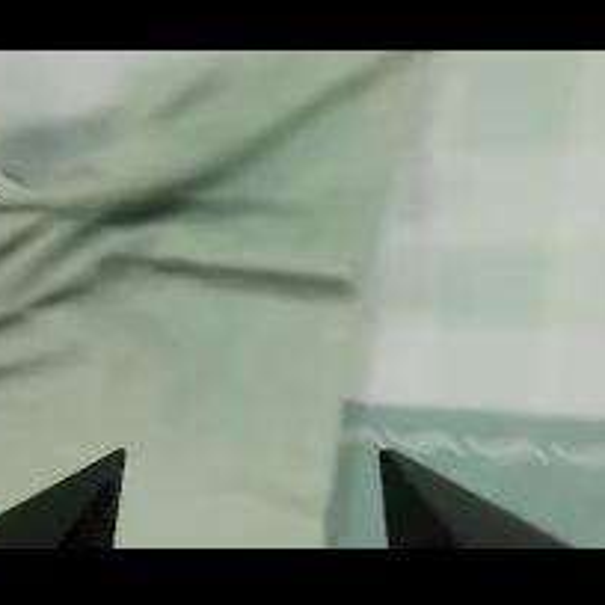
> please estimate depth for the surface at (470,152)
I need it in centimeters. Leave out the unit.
28.5
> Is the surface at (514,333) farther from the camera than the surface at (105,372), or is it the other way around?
surface at (105,372)
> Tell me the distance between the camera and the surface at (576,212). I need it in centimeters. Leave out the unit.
27.7
